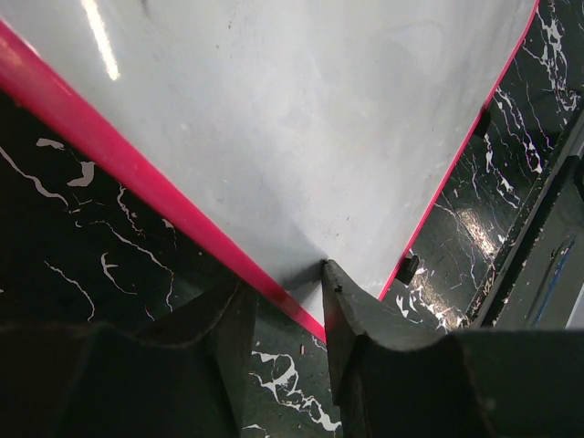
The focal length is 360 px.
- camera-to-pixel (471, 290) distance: 340 millimeters
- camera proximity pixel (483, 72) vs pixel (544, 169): Pixel (483, 72)
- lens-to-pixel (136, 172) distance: 64 millimeters
